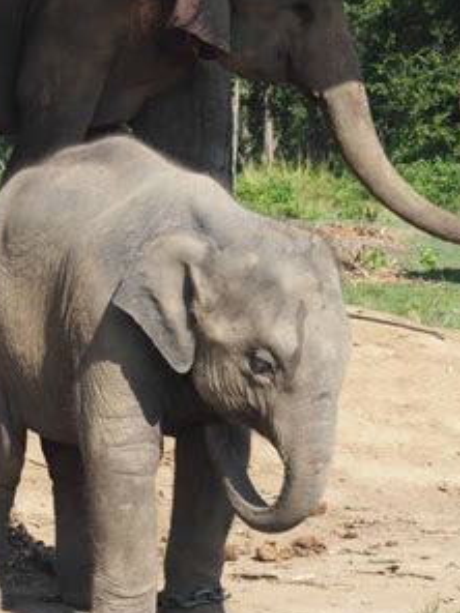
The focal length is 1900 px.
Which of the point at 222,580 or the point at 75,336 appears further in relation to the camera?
the point at 222,580

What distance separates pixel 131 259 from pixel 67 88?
4654 millimetres

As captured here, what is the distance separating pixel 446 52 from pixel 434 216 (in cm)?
3883

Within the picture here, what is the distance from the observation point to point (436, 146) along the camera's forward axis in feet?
160

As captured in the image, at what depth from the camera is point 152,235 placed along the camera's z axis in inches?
244

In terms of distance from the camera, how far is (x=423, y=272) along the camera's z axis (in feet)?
56.5

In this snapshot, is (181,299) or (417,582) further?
(417,582)

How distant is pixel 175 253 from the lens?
238 inches

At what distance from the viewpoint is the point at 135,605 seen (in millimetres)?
6259

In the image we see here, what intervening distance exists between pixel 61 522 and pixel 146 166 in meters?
1.42

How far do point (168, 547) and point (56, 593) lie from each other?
734mm

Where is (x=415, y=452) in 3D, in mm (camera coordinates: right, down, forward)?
(966, 762, 9978)

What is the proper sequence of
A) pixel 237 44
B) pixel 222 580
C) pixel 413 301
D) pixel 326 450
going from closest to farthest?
pixel 326 450
pixel 222 580
pixel 237 44
pixel 413 301

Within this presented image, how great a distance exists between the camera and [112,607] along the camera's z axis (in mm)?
6252

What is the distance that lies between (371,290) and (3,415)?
8450 mm

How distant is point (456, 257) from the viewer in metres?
18.7

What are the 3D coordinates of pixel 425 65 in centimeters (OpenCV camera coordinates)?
(478, -590, 4698)

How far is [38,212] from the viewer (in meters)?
6.53

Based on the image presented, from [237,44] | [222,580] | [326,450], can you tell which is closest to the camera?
[326,450]

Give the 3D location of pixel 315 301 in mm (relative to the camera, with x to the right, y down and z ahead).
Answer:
(267, -16, 5951)

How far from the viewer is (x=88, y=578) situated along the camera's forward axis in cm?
706

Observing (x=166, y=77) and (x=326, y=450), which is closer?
(x=326, y=450)

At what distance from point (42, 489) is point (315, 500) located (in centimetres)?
320
